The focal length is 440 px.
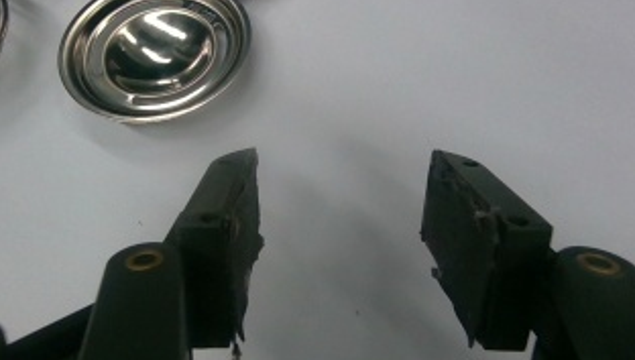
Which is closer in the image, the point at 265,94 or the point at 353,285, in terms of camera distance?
the point at 353,285

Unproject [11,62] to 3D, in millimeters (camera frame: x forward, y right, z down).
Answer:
(177, -128, -49)

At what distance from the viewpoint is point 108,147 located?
0.537 ft

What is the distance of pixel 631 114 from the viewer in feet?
0.58

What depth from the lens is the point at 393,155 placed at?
16.6cm

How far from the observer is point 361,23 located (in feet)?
0.62

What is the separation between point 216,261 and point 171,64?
0.12 m

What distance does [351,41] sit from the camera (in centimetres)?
18.5

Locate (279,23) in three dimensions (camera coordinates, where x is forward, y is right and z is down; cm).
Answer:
(18.7, -1.6, -6.7)

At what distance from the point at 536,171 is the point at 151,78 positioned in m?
0.15

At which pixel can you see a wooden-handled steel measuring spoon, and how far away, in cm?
(153, 47), 16.9 cm

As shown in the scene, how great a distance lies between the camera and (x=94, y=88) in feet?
0.53

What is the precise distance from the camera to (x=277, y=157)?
16.4 cm

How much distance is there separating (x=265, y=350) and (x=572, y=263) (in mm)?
98

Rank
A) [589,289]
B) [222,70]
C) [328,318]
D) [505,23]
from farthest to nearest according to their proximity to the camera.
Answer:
1. [505,23]
2. [222,70]
3. [328,318]
4. [589,289]

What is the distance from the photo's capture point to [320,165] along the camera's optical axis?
0.537 ft

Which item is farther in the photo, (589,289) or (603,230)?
(603,230)

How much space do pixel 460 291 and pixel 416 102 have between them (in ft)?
0.34
